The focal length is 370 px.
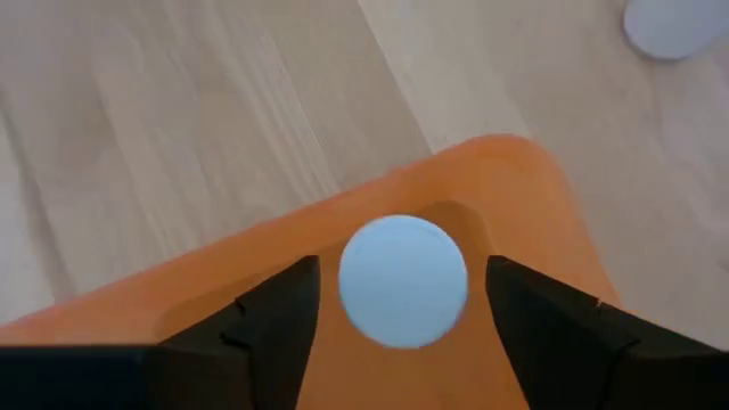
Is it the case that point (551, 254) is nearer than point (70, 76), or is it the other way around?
point (551, 254)

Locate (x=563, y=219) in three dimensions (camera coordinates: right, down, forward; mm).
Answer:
(93, 6, 172)

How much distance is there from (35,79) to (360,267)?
214 millimetres

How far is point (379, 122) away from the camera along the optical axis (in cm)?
18.2

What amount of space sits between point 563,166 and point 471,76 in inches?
2.45

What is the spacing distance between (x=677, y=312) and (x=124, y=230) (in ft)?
0.866

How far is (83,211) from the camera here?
0.605 ft

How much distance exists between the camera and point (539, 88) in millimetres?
180

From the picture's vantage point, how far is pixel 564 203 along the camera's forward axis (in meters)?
0.173

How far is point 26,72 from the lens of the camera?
19.4 cm

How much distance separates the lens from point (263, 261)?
17.7 centimetres

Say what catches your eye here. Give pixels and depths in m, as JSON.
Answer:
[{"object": "white pill bottle", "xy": [404, 280], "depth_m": 0.099}]

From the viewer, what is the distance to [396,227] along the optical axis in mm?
102

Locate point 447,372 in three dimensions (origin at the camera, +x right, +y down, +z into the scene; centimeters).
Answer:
(3.7, 7.5, 16.6)

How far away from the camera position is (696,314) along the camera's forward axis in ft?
0.540

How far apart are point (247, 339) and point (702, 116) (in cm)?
22.3
